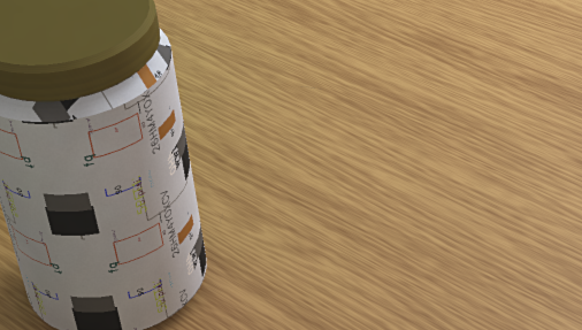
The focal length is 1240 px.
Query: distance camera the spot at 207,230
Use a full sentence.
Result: Judging by eye, the spot at 207,230 is 55.2 cm from the camera.
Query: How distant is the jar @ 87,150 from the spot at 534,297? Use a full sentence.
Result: Taking depth into account, the spot at 534,297 and the jar @ 87,150 are 19.0 cm apart.
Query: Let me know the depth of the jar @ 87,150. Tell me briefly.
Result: The jar @ 87,150 lies at roughly 44.1 cm from the camera.
